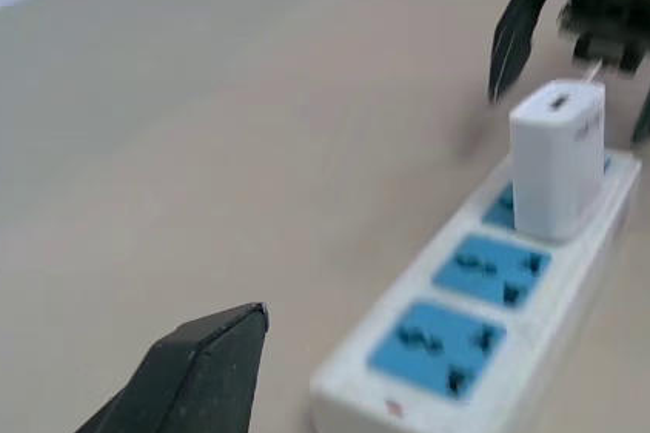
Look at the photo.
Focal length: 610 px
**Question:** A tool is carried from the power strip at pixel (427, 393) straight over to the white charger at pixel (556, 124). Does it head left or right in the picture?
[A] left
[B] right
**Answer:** B

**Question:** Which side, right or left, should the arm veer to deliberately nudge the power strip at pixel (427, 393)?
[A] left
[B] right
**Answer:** B

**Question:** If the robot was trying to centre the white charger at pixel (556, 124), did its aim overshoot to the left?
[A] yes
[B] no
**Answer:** A

